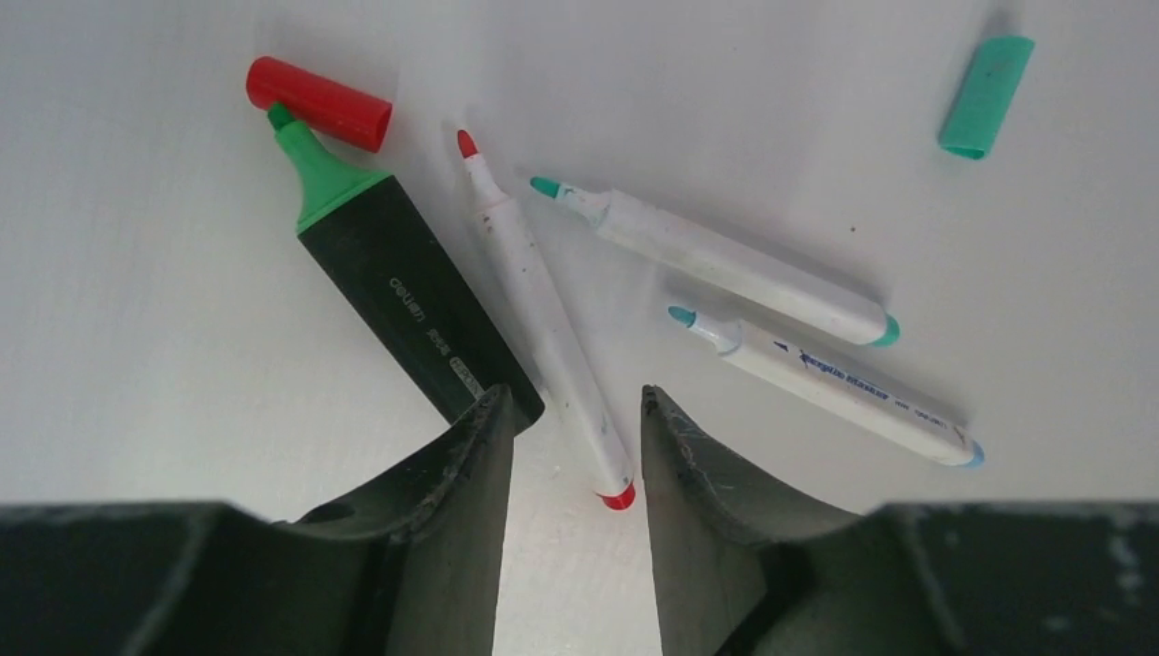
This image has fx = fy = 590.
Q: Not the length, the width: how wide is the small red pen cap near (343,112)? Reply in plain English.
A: The span of the small red pen cap near (343,112) from edge to edge is 1.1cm.
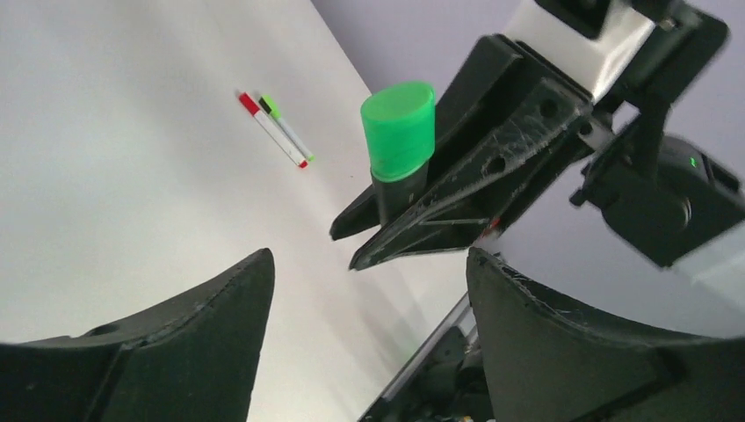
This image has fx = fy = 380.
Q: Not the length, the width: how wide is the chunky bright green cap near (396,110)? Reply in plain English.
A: The span of the chunky bright green cap near (396,110) from edge to edge is 2.5cm.
